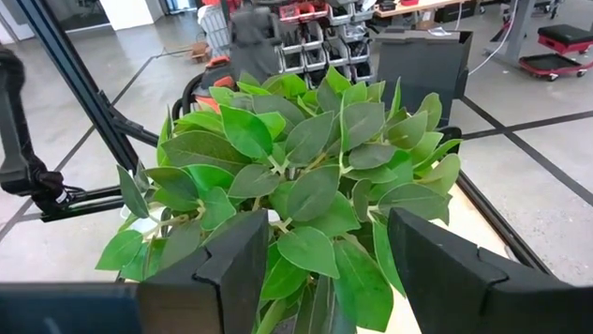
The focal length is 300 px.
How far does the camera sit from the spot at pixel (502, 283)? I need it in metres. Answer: Roughly 0.056 metres
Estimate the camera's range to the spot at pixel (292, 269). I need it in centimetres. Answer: Roughly 12.9 centimetres
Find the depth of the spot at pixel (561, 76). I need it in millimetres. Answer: Roughly 2584 millimetres
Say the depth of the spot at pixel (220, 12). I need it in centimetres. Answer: Roughly 245.3 centimetres
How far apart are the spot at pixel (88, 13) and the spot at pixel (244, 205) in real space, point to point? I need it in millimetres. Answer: Roughly 7386 millimetres
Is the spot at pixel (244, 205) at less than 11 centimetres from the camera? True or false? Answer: False
